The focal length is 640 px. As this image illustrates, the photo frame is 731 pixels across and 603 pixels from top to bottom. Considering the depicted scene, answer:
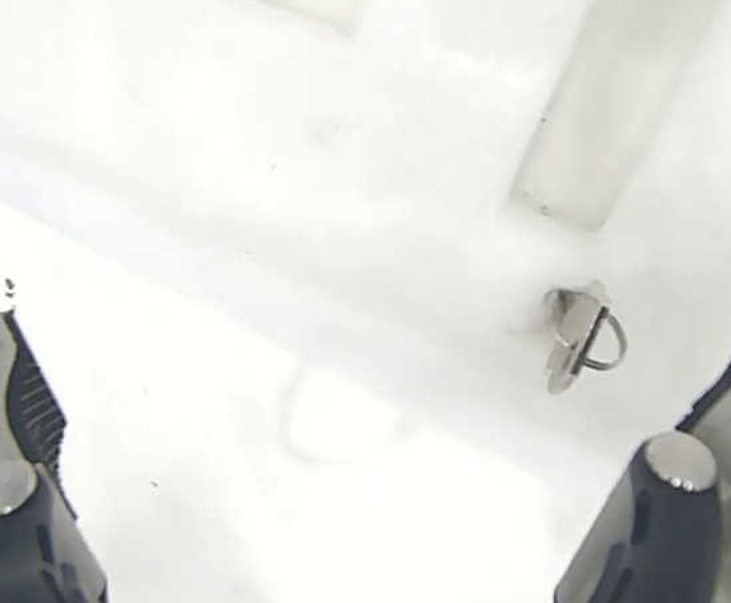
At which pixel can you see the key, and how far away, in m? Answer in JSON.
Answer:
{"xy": [578, 338], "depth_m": 0.150}

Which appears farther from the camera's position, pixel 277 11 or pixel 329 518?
pixel 329 518

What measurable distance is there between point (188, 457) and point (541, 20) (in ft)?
0.71

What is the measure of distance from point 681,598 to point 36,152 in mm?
213

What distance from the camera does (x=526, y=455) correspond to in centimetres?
20.8

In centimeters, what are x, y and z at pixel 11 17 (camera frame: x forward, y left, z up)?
(18.8, 11.0, 8.7)

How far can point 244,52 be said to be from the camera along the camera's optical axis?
165 mm

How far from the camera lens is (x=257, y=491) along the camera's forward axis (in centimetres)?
26.0

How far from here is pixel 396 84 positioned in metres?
0.15

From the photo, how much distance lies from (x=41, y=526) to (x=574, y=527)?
17.6 centimetres

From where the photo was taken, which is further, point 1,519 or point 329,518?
point 329,518

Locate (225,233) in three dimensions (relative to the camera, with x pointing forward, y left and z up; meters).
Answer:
(0.187, 0.043, 0.020)

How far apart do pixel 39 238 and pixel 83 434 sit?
94mm

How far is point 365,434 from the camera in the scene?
229mm

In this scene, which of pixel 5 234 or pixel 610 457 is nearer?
pixel 610 457

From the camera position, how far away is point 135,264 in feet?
0.77

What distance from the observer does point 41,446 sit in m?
0.10

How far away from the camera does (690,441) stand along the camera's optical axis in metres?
0.08
